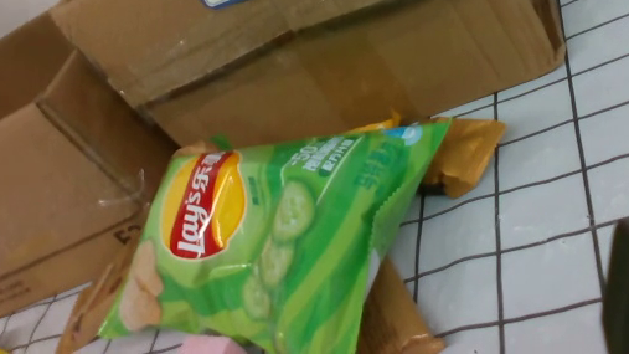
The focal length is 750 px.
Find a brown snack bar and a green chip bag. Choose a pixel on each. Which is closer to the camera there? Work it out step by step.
Brown snack bar: pixel (469, 145), depth ~ 43.0 cm
Green chip bag: pixel (264, 241), depth ~ 36.7 cm
Depths: 36.7 < 43.0
Closer to the camera: green chip bag
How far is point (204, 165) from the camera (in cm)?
41.7
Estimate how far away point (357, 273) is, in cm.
34.2
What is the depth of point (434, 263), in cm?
40.6
